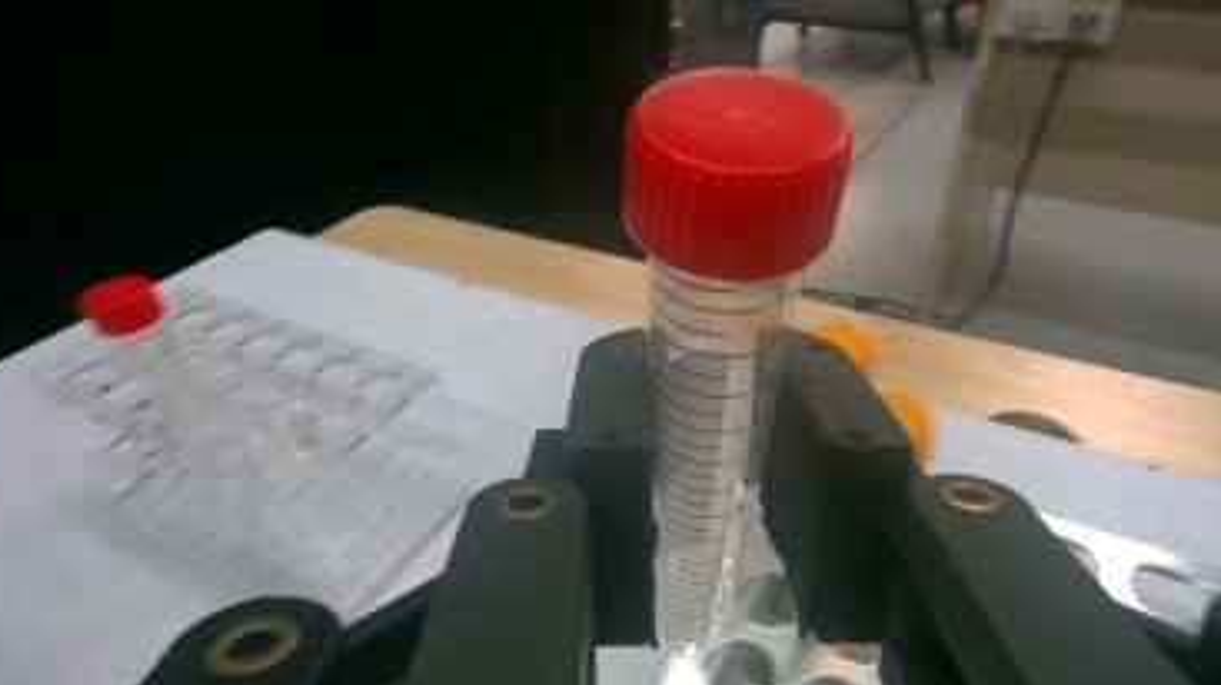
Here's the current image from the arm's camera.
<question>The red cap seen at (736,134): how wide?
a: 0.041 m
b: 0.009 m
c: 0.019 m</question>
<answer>c: 0.019 m</answer>
